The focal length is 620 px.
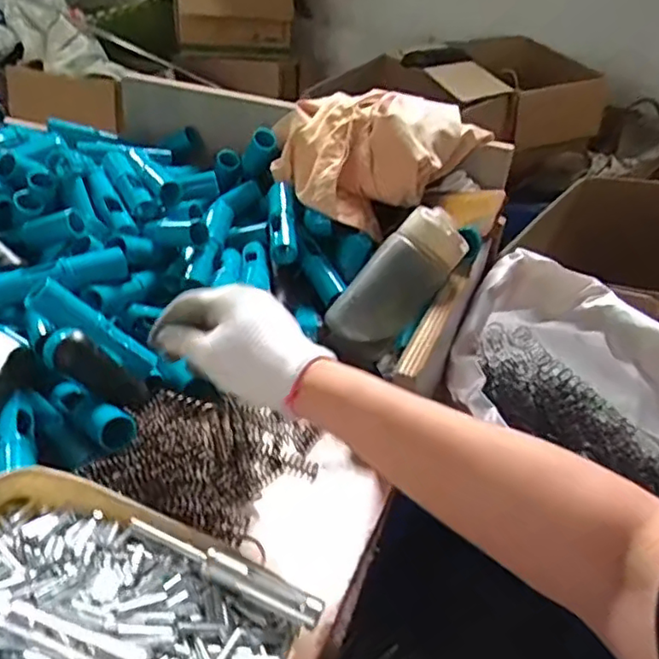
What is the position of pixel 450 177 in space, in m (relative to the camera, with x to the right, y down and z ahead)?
(0.157, -0.197, 0.804)

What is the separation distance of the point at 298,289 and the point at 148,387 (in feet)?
0.72

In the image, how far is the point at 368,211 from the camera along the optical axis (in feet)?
2.47

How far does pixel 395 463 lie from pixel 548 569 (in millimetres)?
104

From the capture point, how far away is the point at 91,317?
542mm

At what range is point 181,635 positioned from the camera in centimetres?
34.3

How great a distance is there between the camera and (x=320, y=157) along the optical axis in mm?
739

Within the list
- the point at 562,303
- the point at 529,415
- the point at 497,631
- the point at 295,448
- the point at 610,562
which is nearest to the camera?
the point at 610,562

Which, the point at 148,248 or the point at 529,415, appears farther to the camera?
the point at 529,415

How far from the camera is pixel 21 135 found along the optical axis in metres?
0.80

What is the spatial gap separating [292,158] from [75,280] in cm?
32.3

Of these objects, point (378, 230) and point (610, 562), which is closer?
point (610, 562)

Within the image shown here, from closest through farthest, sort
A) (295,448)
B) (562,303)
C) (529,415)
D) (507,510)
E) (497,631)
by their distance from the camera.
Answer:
(507,510), (295,448), (497,631), (562,303), (529,415)

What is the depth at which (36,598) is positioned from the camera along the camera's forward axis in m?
0.35

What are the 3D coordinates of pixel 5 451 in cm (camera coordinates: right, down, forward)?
(-24.3, 9.2, 46.4)

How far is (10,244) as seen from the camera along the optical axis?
2.192ft

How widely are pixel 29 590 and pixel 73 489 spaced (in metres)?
0.07

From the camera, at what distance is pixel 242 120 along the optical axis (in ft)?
3.18

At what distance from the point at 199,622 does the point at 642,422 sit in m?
0.80

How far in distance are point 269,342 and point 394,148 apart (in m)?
0.40

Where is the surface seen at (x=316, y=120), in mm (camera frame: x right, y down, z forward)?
(-17, -265, 784)

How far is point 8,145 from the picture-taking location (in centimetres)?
75.6

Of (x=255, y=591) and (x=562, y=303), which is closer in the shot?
(x=255, y=591)
